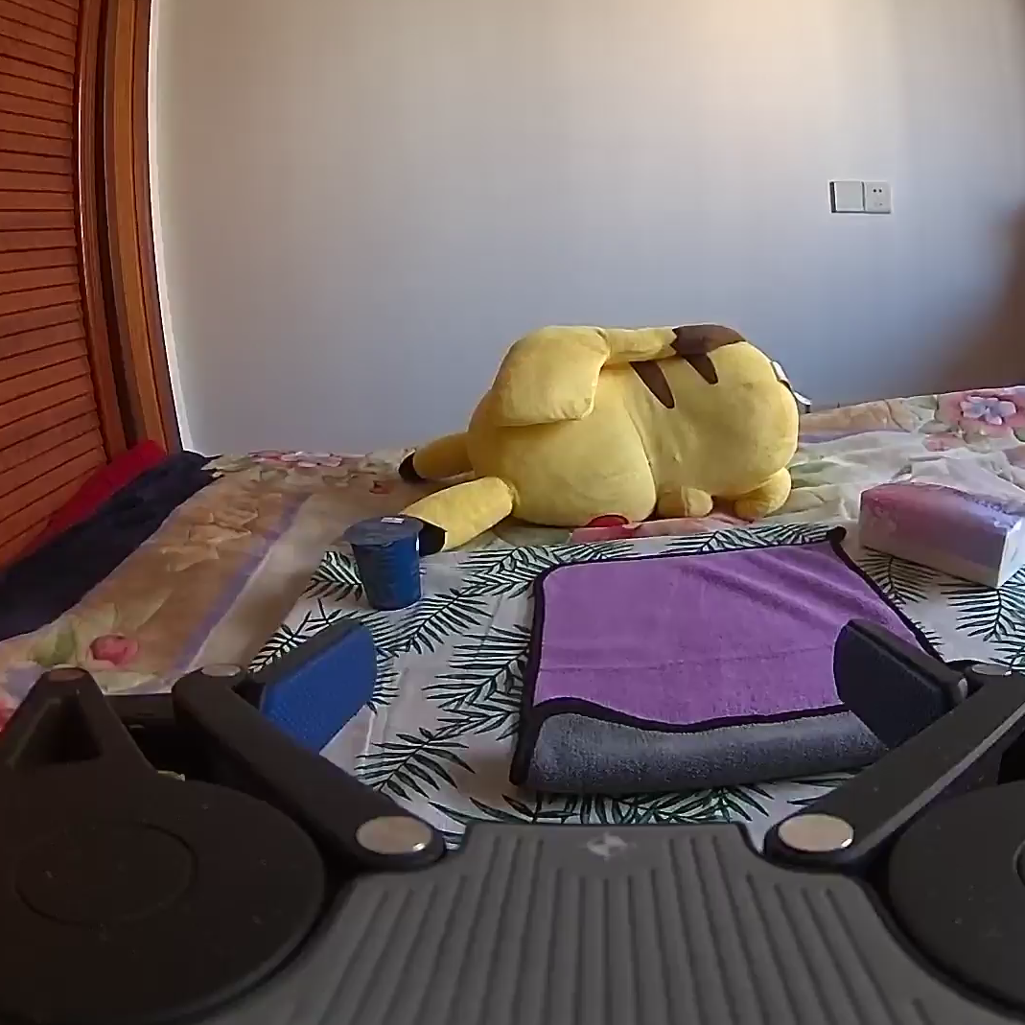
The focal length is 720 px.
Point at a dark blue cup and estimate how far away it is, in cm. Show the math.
Pixel: (386, 564)
Edges: (383, 518), (383, 609)
Span in the image = 609 - 518 = 91 px
Actual span ~ 7.8 cm
Distance from the camera = focal length * actual span / span in the image = 720 * 7.8 / 91 = 61.7 cm
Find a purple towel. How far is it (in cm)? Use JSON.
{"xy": [700, 640], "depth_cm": 50.1}
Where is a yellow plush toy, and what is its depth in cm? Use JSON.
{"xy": [633, 430], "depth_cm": 78.7}
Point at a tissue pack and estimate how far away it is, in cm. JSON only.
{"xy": [949, 530], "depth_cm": 56.7}
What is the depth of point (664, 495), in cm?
80.2
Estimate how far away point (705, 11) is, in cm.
155.6
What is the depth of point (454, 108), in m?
1.60
